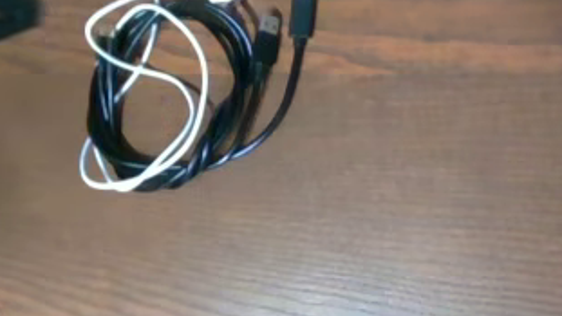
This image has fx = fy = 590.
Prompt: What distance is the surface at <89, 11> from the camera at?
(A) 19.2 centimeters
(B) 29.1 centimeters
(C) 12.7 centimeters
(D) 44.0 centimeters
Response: D

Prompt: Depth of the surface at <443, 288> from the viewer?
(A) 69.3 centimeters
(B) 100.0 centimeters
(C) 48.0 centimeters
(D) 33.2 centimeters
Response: D

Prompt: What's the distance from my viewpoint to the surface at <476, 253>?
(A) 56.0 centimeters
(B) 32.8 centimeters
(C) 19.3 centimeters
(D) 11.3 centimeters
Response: B

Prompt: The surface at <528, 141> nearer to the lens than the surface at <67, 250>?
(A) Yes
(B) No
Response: A

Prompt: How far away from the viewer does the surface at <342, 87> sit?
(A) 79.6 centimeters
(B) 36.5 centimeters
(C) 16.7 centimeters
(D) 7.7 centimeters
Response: B

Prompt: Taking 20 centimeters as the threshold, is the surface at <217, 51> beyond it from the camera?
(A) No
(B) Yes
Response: B

